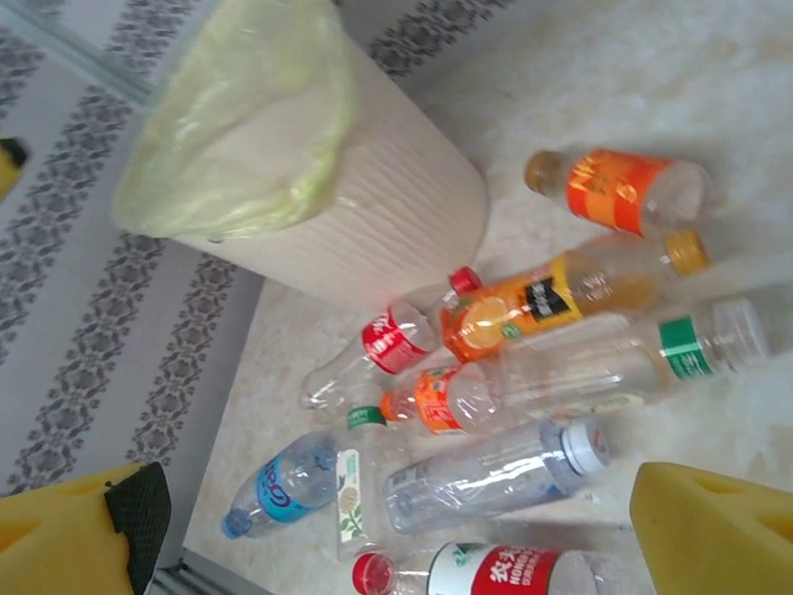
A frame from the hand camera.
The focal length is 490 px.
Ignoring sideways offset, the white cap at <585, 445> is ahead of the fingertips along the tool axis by 17.1 cm.
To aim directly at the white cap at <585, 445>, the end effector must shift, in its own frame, down.
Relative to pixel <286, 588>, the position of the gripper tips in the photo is higher.
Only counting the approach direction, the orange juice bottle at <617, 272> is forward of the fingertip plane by 24.4 cm.
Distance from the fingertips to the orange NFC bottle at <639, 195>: 30.6 cm.
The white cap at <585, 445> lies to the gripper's right.
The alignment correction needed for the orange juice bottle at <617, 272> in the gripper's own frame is 15.4 cm to the right and 5.5 cm down.
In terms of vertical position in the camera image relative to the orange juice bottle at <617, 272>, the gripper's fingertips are further down.
